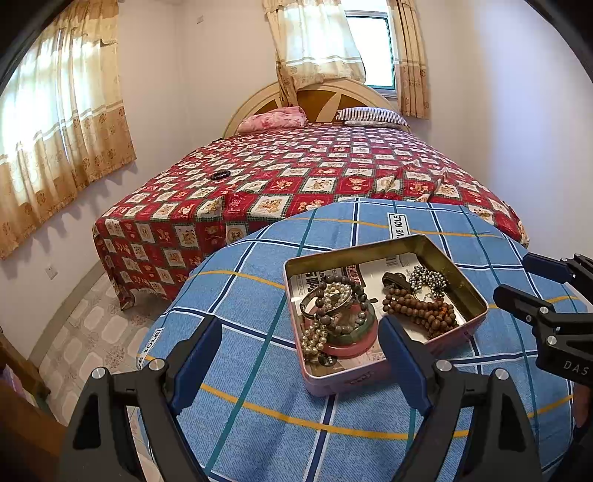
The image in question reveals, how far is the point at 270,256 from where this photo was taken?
33.6cm

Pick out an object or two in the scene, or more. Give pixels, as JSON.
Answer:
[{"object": "pearl strand", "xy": [315, 334]}]

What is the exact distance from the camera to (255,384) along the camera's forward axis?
0.187m

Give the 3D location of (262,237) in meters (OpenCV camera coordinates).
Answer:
(-0.059, -0.029, 0.373)

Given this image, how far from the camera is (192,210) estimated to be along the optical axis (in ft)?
1.862

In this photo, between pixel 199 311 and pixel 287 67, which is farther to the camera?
pixel 287 67

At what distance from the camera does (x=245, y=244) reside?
0.364 metres

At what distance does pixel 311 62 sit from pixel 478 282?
2.300 m

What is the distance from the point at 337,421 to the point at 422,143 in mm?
1498

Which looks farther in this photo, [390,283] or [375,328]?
[390,283]

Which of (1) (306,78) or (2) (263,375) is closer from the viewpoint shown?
(2) (263,375)

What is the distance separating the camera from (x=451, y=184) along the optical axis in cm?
51.9

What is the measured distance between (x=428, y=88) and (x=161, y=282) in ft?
8.702

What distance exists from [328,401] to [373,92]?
239.7cm

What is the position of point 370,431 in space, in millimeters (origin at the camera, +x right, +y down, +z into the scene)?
(62, 150, 145)

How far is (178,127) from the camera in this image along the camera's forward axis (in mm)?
2031

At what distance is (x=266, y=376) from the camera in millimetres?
196

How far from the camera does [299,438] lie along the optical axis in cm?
14.5
